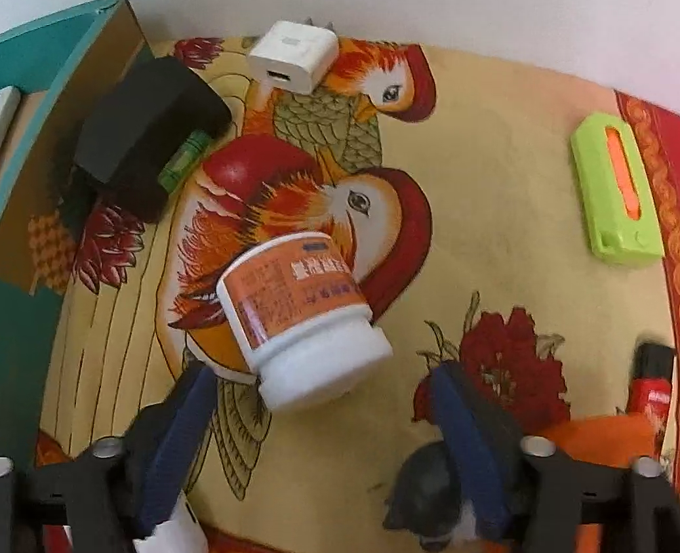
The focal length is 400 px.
The front-to-back separation from the surface at 508,491 back to the surface at 610,48 is four inches.
Out of the surface at 136,58 and the black case at 147,137, the one further from the camera is the surface at 136,58.
The nearer to the camera, of the surface at 274,245 and the surface at 338,138, is the surface at 274,245.
The depth of the surface at 425,311 is six inches.
